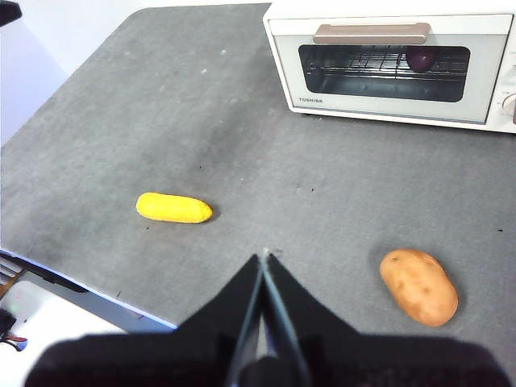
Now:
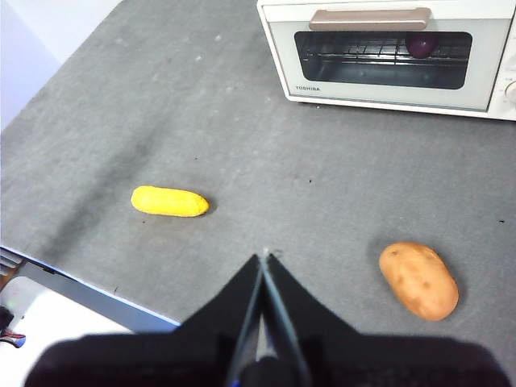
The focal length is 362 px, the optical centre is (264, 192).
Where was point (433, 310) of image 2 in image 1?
[433, 316]
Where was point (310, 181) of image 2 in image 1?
[313, 189]
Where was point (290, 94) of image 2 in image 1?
[293, 106]
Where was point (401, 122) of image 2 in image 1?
[401, 134]
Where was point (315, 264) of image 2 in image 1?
[317, 271]
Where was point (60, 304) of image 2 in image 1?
[63, 308]
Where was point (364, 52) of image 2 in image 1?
[366, 66]
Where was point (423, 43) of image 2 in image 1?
[423, 58]
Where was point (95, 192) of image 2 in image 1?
[100, 198]
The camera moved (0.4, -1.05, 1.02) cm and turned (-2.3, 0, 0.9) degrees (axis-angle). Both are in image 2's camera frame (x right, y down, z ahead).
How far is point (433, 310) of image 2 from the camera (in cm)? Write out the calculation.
In image 1: (433, 316)
Lens distortion: small
Without the rotation = (433, 316) rotated by (2.3, 0, -0.9) degrees = (433, 297)
Shift in y = 297 - 310 = -13 px
Pixels from centre = 297 - 192 = 105 px
Depth = (focal length · move down - pixels from centre · move ahead) / shift = (362 · (-1.05) - 105 · 1.02) / (-13) = (-380.1 - 107.1) / (-13) = -487.2 / (-13) = 37.5 cm
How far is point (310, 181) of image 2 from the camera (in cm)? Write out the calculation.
In image 1: (313, 189)
Lens distortion: small
Without the rotation = (313, 189) rotated by (2.3, 0, -0.9) degrees = (313, 174)
Shift in y = 174 - 181 = -7 px, too small to triangulate
Depth ≈ 54.6 cm
